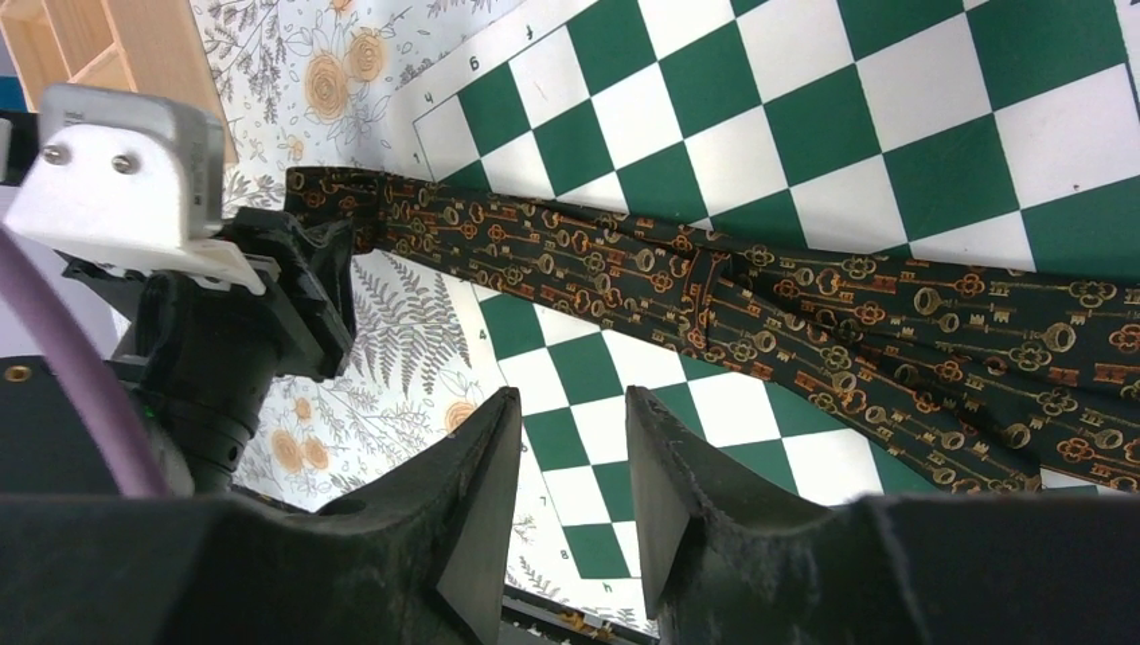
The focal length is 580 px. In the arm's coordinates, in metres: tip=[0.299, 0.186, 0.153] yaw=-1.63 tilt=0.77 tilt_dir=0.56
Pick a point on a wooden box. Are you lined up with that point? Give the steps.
Wooden box: pixel (124, 32)
Going straight down, the gripper lands at: (721, 299)
Offset right in the picture ~ -0.385 m
Offset up in the picture ~ 0.145 m
Picture right, in the arm's axes = (cos(yaw), sin(yaw)) = (cos(-1.63), sin(-1.63)) = (-0.059, -0.998)
Picture up, in the arm's axes = (-sin(yaw), cos(yaw)) = (0.998, -0.059)
Move = offset right * picture right + offset up * picture up = -0.385 * (-0.059, -0.998) + 0.145 * (0.998, -0.059) = (0.167, 0.376) m
New position = tip + move = (0.299, 0.186) + (0.167, 0.376) = (0.466, 0.562) m
Length of the move = sqrt(0.167**2 + 0.376**2) = 0.411 m
Lined up (within 0.02 m)? 0.411 >= 0.02, so no
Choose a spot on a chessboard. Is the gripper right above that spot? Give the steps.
Chessboard: pixel (865, 126)
Going straight down, the gripper lands at: (721, 299)
Offset right in the picture ~ 0.050 m
Offset up in the picture ~ 0.073 m
Picture right, in the arm's axes = (cos(yaw), sin(yaw)) = (cos(-1.63), sin(-1.63)) = (-0.059, -0.998)
Picture up, in the arm's axes = (-sin(yaw), cos(yaw)) = (0.998, -0.059)
Move = offset right * picture right + offset up * picture up = 0.050 * (-0.059, -0.998) + 0.073 * (0.998, -0.059) = (0.070, -0.054) m
New position = tip + move = (0.299, 0.186) + (0.070, -0.054) = (0.369, 0.132) m
Length of the move = sqrt(0.070**2 + (-0.054)**2) = 0.088 m
Lined up (within 0.02 m)? 0.088 >= 0.02, so no
